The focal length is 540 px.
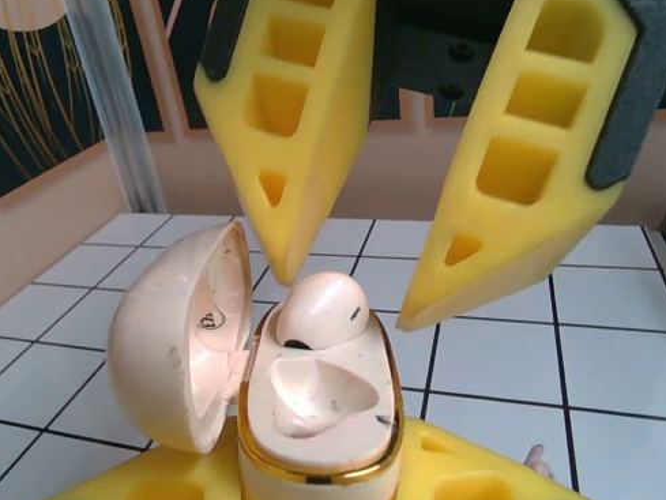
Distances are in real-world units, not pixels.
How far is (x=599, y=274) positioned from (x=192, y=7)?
0.579m

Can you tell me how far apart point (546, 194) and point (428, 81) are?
0.074 meters

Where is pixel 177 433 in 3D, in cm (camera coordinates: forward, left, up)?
(6.5, 1.9, -2.3)

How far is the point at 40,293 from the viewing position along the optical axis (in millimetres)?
624

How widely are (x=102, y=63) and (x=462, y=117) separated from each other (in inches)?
19.51

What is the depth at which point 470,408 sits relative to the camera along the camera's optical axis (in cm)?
40.9

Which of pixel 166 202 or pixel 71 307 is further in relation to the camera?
pixel 166 202

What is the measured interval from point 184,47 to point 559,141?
0.724 metres

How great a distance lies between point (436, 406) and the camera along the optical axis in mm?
413

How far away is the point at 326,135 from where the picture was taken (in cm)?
9.8

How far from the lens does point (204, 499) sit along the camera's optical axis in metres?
0.064

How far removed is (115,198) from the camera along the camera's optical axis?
0.806 metres

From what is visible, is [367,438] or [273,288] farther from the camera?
[273,288]

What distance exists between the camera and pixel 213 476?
0.224ft

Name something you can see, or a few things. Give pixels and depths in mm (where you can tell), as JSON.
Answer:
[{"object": "lid", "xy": [188, 334]}, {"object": "charging case", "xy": [311, 497], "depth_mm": 62}]

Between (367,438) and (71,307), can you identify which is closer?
(367,438)

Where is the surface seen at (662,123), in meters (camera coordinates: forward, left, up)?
(0.620, -0.367, 0.141)

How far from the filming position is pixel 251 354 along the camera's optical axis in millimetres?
85
